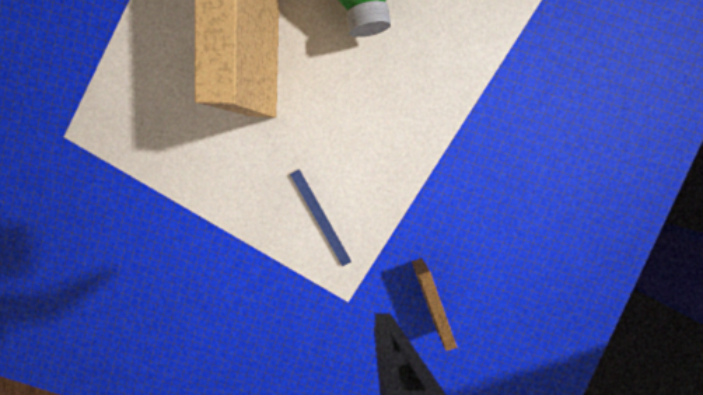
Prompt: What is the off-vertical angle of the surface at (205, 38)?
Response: 90 degrees

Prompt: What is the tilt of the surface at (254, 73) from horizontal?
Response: 90 degrees

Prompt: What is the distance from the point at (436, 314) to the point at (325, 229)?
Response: 11 centimetres

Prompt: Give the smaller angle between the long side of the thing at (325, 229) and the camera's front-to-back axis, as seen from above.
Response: 29 degrees

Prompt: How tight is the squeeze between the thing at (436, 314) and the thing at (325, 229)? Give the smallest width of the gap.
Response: 5 centimetres

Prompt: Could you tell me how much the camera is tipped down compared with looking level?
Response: 80 degrees

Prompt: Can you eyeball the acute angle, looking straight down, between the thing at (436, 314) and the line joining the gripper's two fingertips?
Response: 69 degrees

